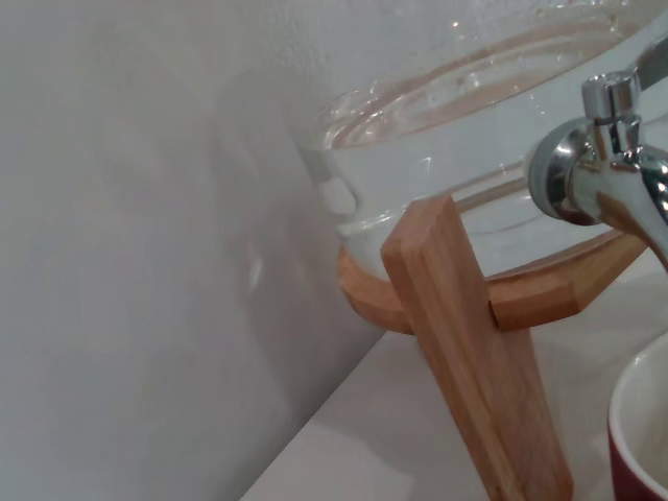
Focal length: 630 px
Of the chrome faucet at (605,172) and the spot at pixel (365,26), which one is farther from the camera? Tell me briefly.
I think the spot at pixel (365,26).
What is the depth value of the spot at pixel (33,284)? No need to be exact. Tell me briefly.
Approximately 27 cm.
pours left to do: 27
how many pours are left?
27 pours
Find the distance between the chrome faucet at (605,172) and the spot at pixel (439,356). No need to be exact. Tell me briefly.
7 cm or so.
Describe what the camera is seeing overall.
A clear glass container with some liquid in it sits in a wooden stand on a white surface, beside a pale grey wall. A shiny metal tap is at the right, and part of a cup that's white inside and dark red outside shows at the lower right edge. The view is tilted.
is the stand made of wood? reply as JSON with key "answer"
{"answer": "yes"}
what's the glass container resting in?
a wooden stand
